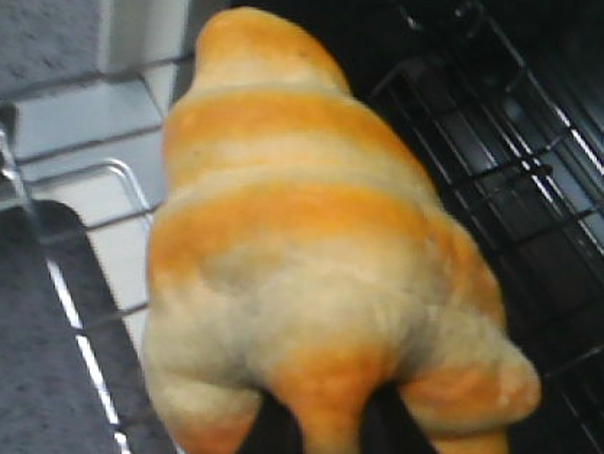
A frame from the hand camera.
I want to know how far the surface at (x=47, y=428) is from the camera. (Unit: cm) roughly 21.8 cm
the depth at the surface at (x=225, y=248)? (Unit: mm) roughly 118 mm
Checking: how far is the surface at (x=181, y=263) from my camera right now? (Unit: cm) roughly 12.3 cm
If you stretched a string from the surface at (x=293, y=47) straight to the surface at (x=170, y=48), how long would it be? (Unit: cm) roughly 6.9 cm
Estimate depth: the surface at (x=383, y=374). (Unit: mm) roughly 107 mm
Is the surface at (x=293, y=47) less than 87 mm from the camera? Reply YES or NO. NO
